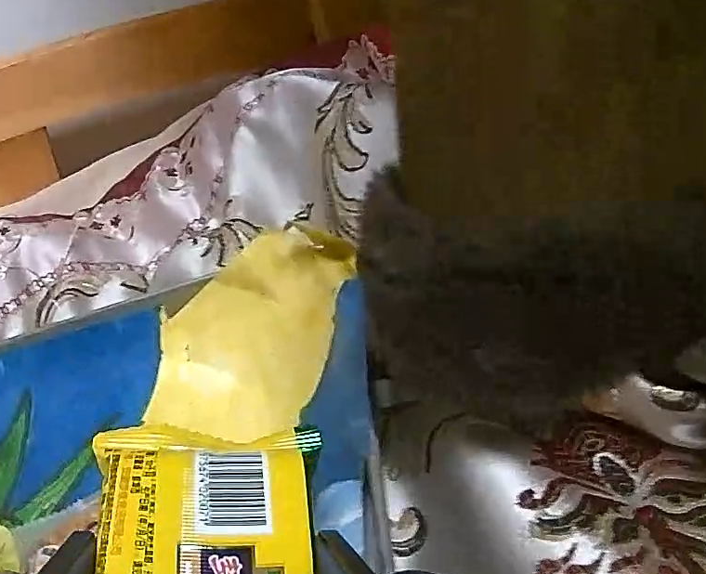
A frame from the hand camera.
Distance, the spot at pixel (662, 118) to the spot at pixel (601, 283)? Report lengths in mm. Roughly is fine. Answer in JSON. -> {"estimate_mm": 40}
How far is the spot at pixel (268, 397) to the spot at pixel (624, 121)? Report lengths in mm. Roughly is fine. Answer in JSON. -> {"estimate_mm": 160}
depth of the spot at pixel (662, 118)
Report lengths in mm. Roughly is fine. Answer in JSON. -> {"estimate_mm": 135}
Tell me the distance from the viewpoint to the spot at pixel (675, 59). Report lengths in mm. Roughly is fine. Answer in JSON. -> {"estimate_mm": 129}
